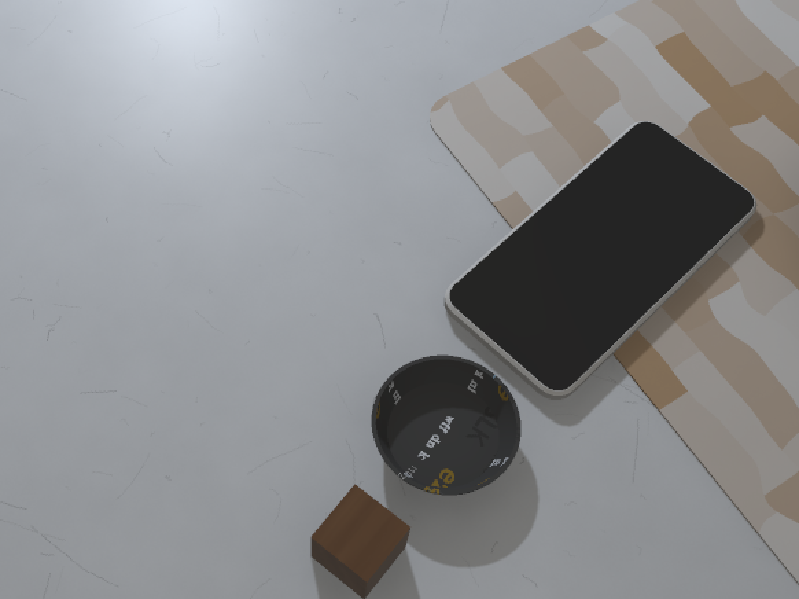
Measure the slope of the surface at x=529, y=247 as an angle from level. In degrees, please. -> 0
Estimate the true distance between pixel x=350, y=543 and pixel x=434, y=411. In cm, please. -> 8.4
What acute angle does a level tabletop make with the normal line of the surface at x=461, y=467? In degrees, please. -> 90
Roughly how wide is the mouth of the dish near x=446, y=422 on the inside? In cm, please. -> 6.3
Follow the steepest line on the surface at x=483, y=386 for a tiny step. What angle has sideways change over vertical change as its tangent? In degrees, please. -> 26
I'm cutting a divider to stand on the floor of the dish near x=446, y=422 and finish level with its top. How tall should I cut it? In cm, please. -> 1.3
